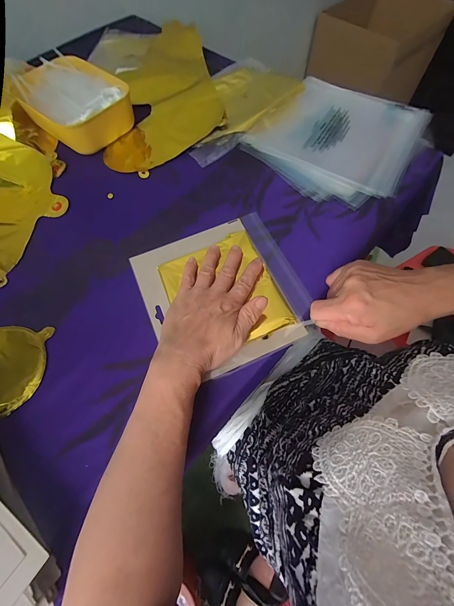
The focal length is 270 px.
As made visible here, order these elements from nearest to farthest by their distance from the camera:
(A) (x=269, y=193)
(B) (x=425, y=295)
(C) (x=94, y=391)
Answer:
(B) (x=425, y=295)
(C) (x=94, y=391)
(A) (x=269, y=193)

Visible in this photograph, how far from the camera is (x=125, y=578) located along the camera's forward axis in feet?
0.589

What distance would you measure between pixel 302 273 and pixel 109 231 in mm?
277

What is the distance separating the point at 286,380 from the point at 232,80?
0.555 m

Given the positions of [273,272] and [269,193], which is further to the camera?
[269,193]

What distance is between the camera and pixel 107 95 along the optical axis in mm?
446

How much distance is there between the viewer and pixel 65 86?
1.471ft

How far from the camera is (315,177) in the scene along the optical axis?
1.325ft

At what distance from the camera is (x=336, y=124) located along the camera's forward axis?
45.2 centimetres

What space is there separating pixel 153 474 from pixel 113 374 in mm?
136

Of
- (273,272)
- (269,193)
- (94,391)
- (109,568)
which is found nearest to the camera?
(109,568)

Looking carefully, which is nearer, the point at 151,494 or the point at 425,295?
the point at 151,494

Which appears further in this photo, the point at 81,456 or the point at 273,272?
the point at 273,272

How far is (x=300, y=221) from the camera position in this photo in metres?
0.394

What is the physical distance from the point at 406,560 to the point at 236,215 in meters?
0.375

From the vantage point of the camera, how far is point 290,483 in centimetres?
21.9

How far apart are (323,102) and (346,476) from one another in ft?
1.826

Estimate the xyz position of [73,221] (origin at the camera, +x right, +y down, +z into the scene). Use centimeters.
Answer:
(-22.7, -12.0, 39.8)

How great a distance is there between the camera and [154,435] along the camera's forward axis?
0.227 m

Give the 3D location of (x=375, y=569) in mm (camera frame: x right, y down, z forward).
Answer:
(78, 140, 141)

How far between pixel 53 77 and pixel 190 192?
0.344 meters

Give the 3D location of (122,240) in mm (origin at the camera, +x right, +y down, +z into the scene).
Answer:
(-148, -88, 380)

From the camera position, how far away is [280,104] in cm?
44.0
